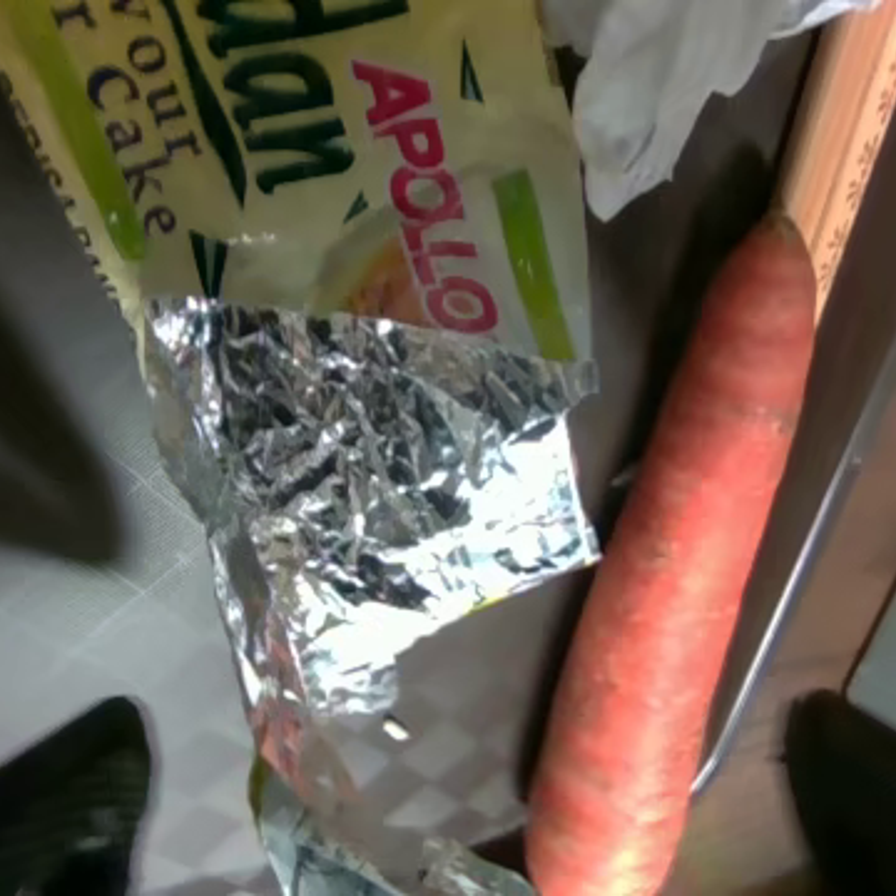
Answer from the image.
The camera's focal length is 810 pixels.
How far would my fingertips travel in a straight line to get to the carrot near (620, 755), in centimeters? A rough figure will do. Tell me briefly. Distance is 5 centimetres.
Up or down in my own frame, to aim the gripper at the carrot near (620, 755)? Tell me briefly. Shift down.
